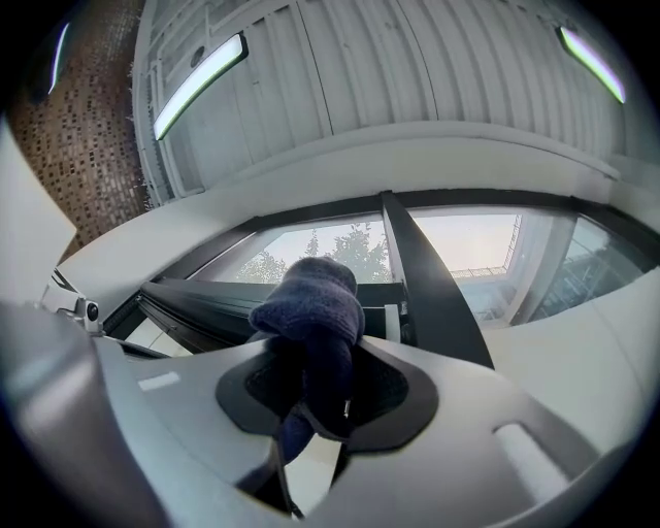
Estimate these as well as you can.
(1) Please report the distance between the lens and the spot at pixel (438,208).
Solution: approx. 73.3 centimeters
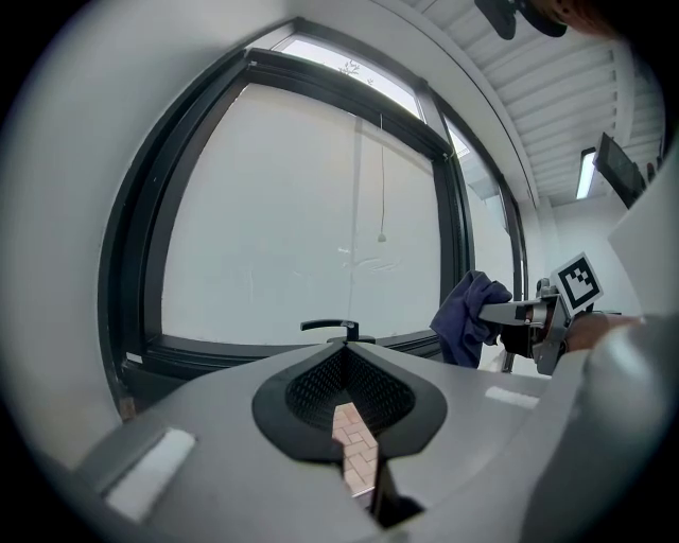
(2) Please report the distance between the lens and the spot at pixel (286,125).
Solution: approx. 33.4 centimeters
